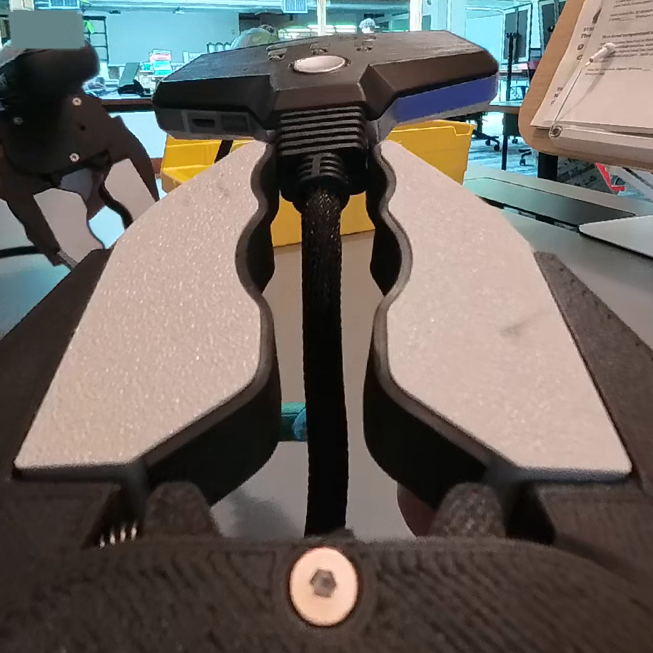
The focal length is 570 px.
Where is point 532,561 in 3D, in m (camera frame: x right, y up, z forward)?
(0.019, -0.019, 0.059)

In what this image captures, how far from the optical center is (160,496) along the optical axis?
0.216 feet

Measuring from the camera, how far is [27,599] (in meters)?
0.056

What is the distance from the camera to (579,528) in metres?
0.065

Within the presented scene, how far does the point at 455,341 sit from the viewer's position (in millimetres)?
81

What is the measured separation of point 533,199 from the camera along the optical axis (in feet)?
2.290

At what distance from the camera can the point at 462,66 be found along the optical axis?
5.67 inches

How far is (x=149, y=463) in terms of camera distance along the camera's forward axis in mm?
69

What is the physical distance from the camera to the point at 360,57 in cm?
14.6

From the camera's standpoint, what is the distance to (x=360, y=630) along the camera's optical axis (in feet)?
0.181
